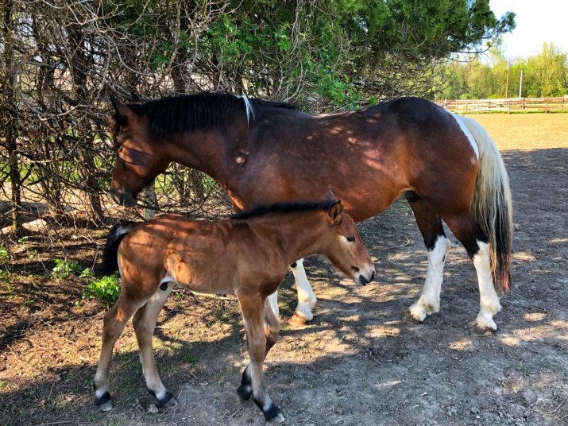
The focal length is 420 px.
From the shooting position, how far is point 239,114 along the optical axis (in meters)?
3.71

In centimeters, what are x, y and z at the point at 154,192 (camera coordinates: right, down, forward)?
(-157, -25, 510)

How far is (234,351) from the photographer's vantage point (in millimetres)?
3638

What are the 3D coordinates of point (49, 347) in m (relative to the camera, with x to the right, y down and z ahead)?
(-2.03, 1.17, 3.66)

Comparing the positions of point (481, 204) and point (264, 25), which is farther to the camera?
point (264, 25)

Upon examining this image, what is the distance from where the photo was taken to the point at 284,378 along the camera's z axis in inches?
129

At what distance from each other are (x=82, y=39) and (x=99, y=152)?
1.08 m

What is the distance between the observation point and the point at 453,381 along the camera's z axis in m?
3.16

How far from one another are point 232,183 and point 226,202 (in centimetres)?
170

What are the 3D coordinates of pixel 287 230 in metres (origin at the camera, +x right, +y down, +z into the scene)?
(0.02, 0.12, 2.94)

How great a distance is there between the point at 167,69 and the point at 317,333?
2.79 meters

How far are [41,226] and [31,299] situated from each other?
1951 mm

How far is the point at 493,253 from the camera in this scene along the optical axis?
3903 mm

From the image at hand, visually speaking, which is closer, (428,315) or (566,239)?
(428,315)

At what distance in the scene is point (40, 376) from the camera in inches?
128

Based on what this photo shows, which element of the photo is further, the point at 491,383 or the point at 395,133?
the point at 395,133

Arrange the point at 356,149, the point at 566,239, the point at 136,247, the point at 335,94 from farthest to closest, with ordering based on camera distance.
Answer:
1. the point at 566,239
2. the point at 335,94
3. the point at 356,149
4. the point at 136,247

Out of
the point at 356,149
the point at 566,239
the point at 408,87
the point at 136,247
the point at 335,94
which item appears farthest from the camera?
the point at 408,87

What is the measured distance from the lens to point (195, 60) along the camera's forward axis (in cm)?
446

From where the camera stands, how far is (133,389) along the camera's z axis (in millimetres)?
3144

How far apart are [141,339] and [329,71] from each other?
3.95m

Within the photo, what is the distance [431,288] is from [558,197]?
19.6ft

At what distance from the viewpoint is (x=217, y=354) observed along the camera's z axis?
360 cm
